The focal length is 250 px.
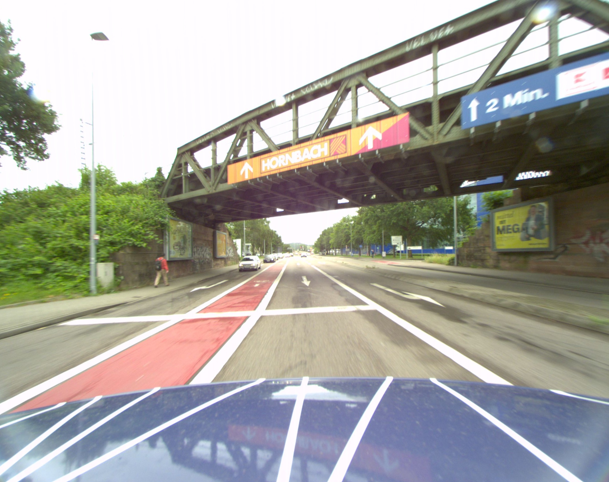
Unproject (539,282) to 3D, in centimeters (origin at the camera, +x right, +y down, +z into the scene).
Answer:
(1028, 182, 1071)

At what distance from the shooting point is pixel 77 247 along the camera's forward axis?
10757 mm

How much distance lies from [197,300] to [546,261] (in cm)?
1760

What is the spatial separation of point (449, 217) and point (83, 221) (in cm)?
3985

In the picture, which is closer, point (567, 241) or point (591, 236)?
point (591, 236)

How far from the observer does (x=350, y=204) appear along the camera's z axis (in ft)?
65.1

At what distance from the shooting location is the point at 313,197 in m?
18.2

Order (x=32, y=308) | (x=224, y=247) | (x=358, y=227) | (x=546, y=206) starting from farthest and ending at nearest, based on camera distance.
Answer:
1. (x=358, y=227)
2. (x=224, y=247)
3. (x=546, y=206)
4. (x=32, y=308)

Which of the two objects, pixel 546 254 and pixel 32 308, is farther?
pixel 546 254

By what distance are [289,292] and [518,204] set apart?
15.0 metres

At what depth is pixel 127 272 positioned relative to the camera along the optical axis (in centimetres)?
1182

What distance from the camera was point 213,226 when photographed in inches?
1139

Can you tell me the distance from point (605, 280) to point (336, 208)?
49.2ft

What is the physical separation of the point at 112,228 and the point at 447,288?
1524 cm

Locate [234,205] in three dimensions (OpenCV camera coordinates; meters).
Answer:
(-5.35, -2.72, 19.32)

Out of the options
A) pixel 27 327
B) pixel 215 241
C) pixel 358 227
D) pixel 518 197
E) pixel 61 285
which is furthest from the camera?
pixel 358 227

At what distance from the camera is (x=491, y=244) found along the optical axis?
56.2 ft

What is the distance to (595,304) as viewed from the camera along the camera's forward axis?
693 centimetres

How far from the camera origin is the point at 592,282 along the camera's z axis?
33.7ft

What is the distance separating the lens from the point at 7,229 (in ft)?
38.7

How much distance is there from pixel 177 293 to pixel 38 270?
5.14m

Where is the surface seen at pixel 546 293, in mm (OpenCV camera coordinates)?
(8412, 1830, 8493)

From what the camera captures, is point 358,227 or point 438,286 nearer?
point 438,286
